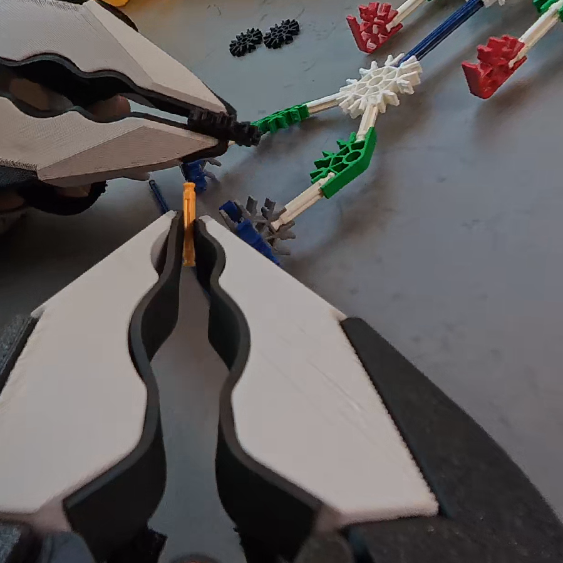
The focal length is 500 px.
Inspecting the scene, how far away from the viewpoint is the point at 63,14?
0.160 m

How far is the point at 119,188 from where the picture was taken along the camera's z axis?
30.6 centimetres

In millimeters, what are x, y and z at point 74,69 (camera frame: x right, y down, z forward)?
(-70, -71, 157)

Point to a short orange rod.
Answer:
(188, 222)

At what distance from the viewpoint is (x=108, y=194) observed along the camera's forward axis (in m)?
0.307

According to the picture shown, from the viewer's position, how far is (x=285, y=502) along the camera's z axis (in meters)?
0.068

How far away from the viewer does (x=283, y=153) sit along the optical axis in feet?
0.869

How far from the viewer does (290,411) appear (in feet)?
0.259

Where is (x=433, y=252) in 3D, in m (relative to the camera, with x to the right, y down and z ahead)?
(0.054, -0.012, 0.203)

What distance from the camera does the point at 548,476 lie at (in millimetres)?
153

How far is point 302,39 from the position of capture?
0.311 meters
